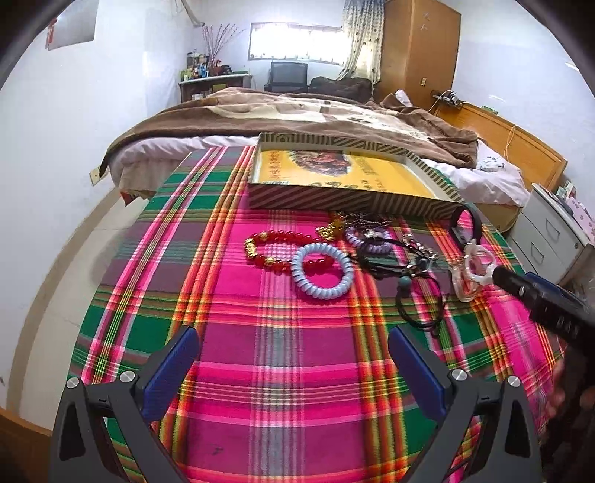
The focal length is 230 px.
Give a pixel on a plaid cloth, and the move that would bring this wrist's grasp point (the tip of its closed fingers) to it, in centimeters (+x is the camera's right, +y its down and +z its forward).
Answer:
(260,334), offset (-2.5, 2.0, 2.9)

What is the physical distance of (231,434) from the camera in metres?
0.106

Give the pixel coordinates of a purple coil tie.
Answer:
(379, 249)

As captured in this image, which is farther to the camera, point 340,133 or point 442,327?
point 340,133

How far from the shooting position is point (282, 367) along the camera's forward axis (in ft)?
0.469

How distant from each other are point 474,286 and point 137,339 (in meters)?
0.310

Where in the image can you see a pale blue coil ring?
(321,273)

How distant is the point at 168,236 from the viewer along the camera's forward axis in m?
0.226

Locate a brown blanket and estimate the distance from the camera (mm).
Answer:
[297, 111], 931 mm

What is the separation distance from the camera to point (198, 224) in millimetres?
243

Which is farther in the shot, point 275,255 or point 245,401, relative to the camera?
point 275,255

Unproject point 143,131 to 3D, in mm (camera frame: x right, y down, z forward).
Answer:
(-488, -415, 529)

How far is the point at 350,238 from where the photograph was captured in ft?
0.772

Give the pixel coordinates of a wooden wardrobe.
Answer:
(416,48)

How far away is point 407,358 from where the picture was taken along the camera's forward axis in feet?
0.283

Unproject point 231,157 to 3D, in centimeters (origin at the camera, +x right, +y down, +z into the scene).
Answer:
(-11.9, -19.3, 38.8)

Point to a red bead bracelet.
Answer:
[275,237]

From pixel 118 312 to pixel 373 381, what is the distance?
0.215m

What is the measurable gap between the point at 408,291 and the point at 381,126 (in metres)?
1.152

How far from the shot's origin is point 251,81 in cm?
203.7

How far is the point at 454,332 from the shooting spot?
0.539 feet

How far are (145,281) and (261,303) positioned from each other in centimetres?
11.4
